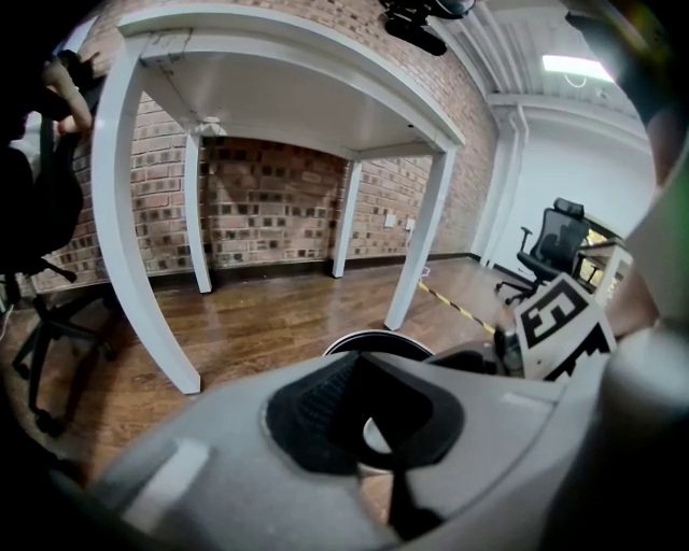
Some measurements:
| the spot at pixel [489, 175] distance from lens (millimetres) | 1728 |
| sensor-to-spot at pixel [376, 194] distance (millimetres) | 915 |
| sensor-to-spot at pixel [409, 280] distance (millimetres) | 540 |
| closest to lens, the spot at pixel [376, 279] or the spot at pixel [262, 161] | spot at pixel [262, 161] |
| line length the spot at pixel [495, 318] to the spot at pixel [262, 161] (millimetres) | 1527 |
